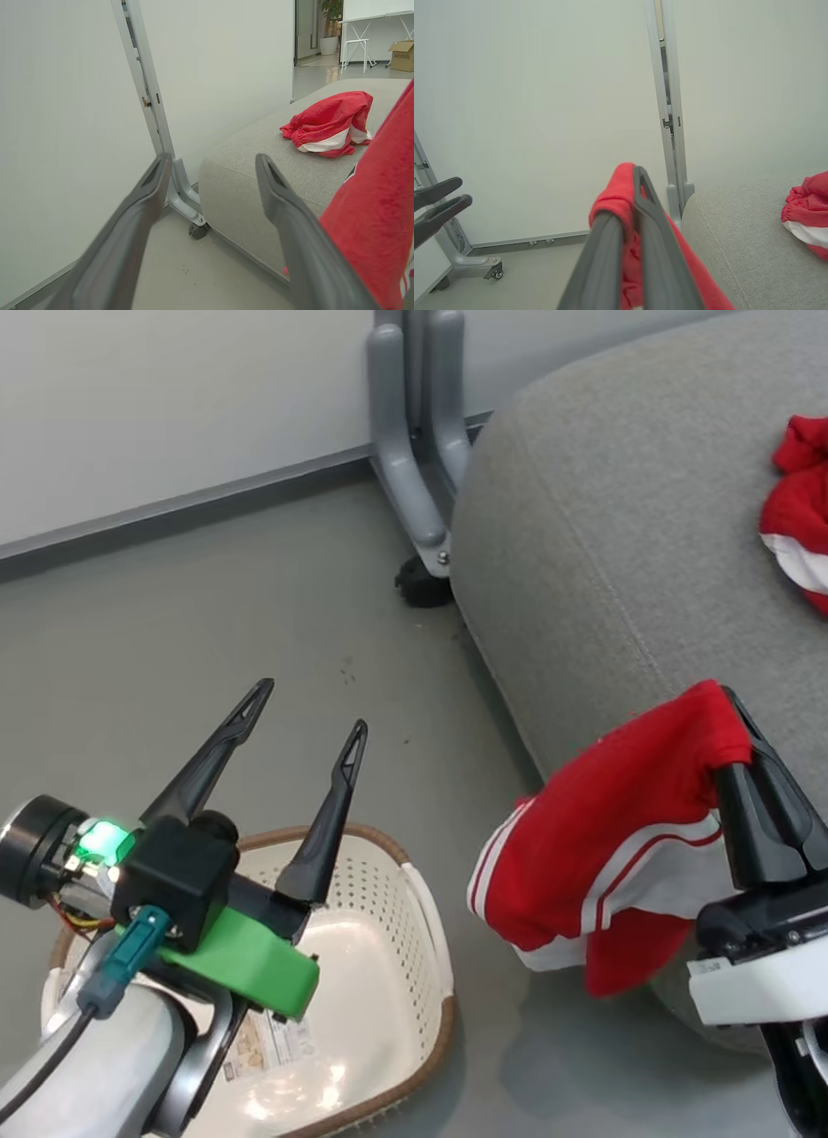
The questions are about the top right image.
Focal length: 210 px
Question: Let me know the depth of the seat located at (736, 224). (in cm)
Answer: Maybe 39.8cm.

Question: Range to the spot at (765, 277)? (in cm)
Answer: Estimated at 28.9cm.

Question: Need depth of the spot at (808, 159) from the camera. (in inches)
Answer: The camera is 30.4in from the spot at (808, 159).

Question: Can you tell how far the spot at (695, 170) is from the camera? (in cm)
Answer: The depth is 81.3cm.

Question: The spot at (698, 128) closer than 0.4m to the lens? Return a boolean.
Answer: false

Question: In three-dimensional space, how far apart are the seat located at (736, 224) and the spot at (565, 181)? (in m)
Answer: Around 0.637m, point to point.

